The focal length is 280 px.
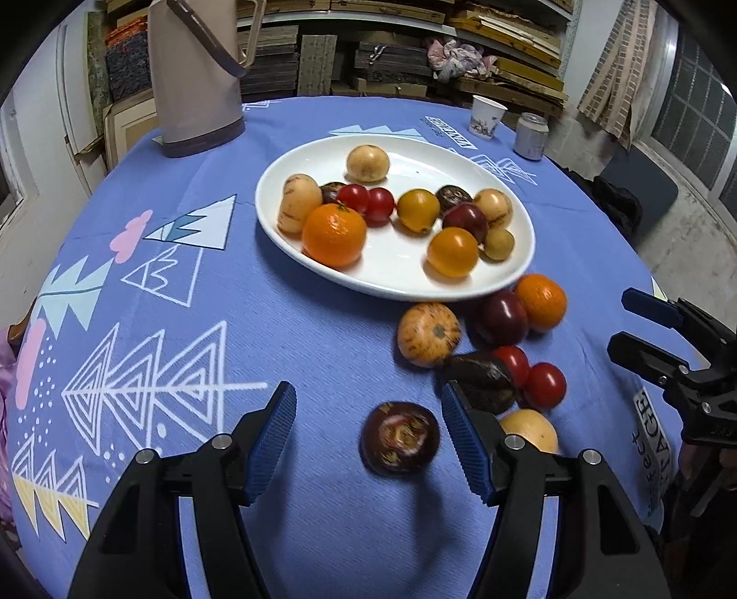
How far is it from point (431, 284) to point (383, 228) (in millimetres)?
70

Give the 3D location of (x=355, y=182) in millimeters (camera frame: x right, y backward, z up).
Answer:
(-15, -278, 139)

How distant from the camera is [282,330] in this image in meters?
0.182

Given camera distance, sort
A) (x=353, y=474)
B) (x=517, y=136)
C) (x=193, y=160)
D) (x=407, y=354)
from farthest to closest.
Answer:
(x=517, y=136), (x=193, y=160), (x=407, y=354), (x=353, y=474)

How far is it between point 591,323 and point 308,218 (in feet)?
0.896

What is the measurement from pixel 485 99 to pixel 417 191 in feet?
1.513

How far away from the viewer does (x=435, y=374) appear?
175 millimetres

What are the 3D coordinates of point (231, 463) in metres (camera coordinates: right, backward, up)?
(-0.040, -0.067, -0.044)

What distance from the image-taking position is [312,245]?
18.4cm

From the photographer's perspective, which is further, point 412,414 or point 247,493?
point 412,414

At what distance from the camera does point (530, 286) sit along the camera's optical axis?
0.602 feet

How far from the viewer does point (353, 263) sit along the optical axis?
0.209 m

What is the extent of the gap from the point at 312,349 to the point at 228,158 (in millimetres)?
326

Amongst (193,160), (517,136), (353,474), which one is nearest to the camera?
(353,474)

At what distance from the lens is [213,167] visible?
0.305m

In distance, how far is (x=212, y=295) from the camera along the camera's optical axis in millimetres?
191

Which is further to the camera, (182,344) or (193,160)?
(193,160)

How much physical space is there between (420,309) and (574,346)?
0.507 ft

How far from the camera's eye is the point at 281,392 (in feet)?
0.354

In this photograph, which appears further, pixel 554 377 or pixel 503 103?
pixel 503 103

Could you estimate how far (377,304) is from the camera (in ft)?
0.661

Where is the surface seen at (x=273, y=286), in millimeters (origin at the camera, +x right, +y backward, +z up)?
(-72, -201, 20)

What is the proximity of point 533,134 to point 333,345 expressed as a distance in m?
0.539
